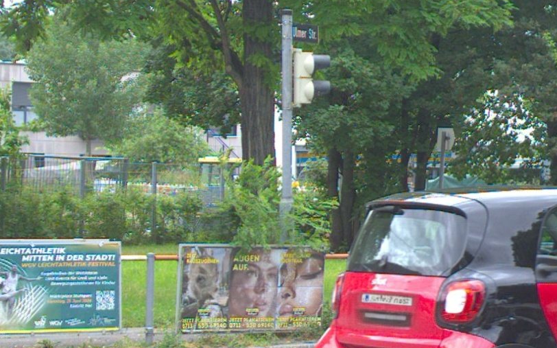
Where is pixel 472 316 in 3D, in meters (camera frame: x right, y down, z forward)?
(1.03, 0.75, 12.51)

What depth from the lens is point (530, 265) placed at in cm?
1262

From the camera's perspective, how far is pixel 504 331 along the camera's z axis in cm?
1257

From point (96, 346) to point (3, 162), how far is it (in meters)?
26.8

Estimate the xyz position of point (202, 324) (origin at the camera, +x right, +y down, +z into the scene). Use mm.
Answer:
(-776, 1529, 24043)

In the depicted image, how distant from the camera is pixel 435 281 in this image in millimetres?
12428

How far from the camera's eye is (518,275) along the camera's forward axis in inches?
498

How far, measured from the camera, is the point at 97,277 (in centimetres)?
2359

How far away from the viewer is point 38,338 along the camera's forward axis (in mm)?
24615

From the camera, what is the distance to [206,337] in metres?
24.2

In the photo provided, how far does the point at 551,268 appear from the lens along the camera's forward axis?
12678 mm

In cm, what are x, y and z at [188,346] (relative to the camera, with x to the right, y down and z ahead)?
(-90, 173, 2366)

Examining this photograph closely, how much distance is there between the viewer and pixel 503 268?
12.6 metres
